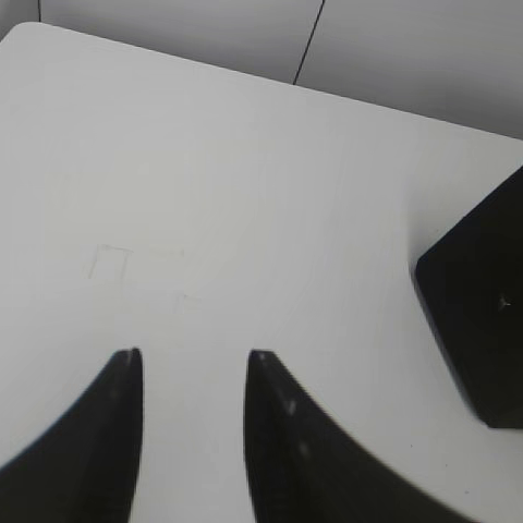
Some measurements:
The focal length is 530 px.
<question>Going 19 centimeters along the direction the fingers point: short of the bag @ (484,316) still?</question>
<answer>yes</answer>
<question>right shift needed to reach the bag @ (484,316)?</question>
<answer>yes</answer>
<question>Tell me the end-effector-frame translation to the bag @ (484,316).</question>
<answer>right: 20.2 centimeters; down: 10.3 centimeters; forward: 23.3 centimeters</answer>
